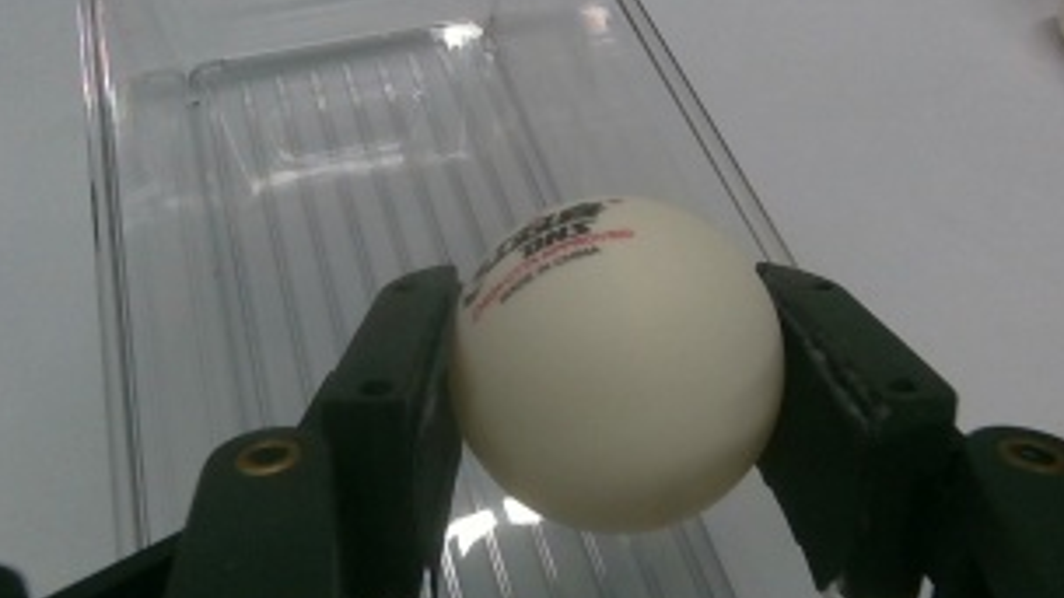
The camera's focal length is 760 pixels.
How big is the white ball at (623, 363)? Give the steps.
Real size ≈ 3.6 cm
Edge pixels: (453, 363), (782, 363)
Size in the image = 782 - 453 = 329 px
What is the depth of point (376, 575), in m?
0.07
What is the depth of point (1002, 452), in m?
0.07
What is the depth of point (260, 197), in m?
0.21
